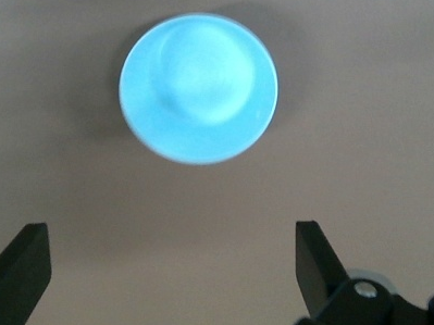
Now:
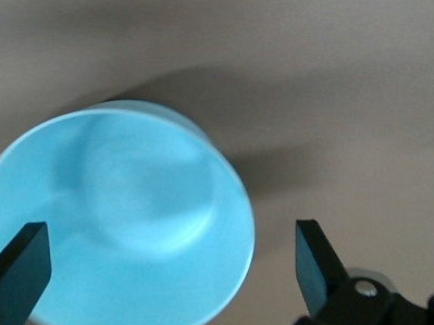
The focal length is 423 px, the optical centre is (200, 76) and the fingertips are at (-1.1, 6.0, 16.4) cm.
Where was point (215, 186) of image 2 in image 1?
[253, 76]
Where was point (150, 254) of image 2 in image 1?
[208, 120]
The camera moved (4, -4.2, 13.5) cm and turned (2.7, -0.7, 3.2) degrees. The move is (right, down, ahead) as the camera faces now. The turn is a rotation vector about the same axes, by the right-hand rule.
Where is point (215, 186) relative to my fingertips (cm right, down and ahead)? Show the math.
In image 1: (253, 76)
Lens distortion: small
Without the rotation = (253, 76) rotated by (-2.7, 0.7, -3.2) degrees = (259, 93)
Shift in y = 93 - 186 = -93 px
Pixels from centre = 93 - 76 = 17 px
Depth = (focal length * move down - pixels from centre * move ahead) / shift = (423 * (-4.2) - 17 * 13.5) / (-93) = (-1776.6 - 229.5) / (-93) = -2006.1 / (-93) = 21.6 cm
Right of the camera = (x - centre x) * depth / focal length = (215 - 200) * 21.6 / 423 = 0.8 cm
Down from the camera = (y - centre y) * depth / focal length = (186 - 76) * 21.6 / 423 = 5.6 cm
Offset = (right, down, depth) - fingertips = (0.8, 5.6, 21.6) - (-1.1, 6.0, 16.4) = (1.9, -0.4, 5.2) cm
Between the fingers? no
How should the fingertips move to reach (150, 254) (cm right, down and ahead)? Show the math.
In image 1: (208, 120)
Lens distortion: small
Without the rotation = (208, 120) rotated by (-2.7, 0.7, -3.2) degrees = (216, 140)
Shift in y = 140 - 254 = -114 px
Pixels from centre = 140 - 76 = 64 px
Depth = (focal length * move down - pixels from centre * move ahead) / shift = (423 * (-4.2) - 64 * 13.5) / (-114) = (-1776.6 - 864) / (-114) = -2640.6 / (-114) = 23.2 cm
Right of the camera = (x - centre x) * depth / focal length = (150 - 200) * 23.2 / 423 = -2.7 cm
Down from the camera = (y - centre y) * depth / focal length = (254 - 76) * 23.2 / 423 = 9.8 cm
Offset = (right, down, depth) - fingertips = (-2.7, 9.8, 23.2) - (-1.1, 6.0, 16.4) = (-1.6, 3.8, 6.8) cm
Between the fingers? no
